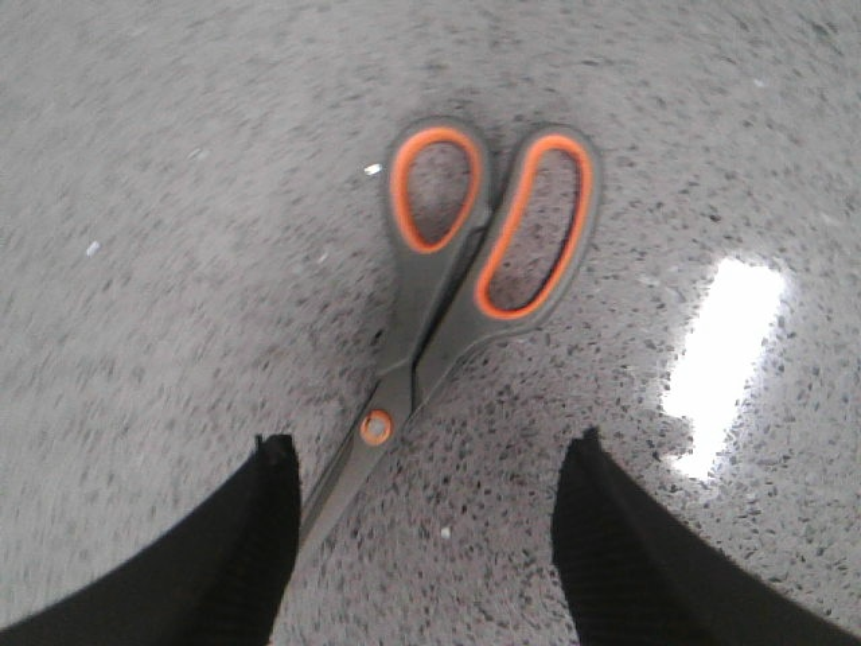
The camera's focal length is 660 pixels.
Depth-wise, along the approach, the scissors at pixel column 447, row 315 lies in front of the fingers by 0.114 m.
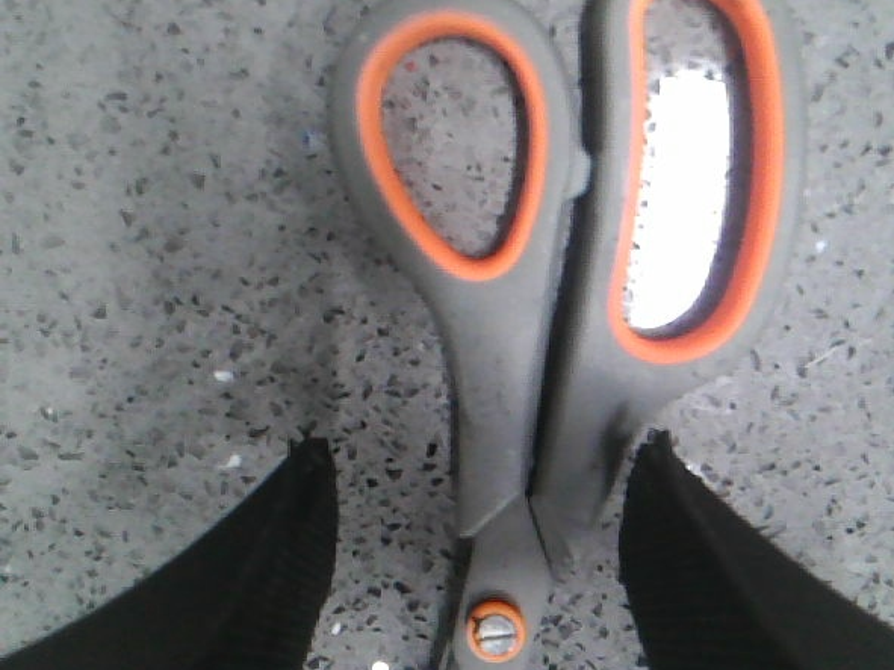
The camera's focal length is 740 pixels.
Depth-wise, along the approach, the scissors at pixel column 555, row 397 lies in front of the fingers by 0.016 m.
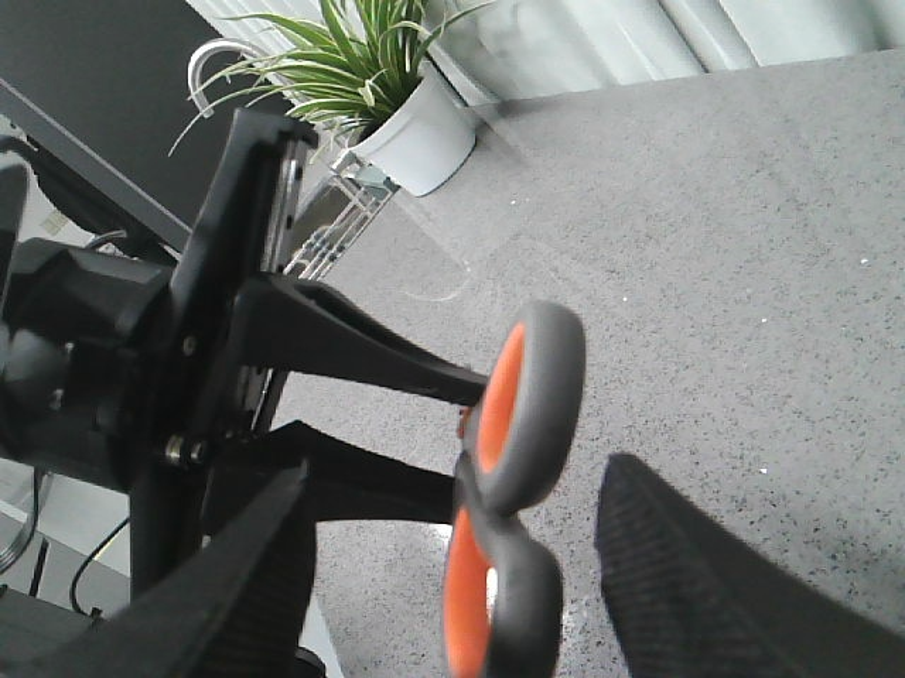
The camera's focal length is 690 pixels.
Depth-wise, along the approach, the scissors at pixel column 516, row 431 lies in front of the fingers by 0.006 m.
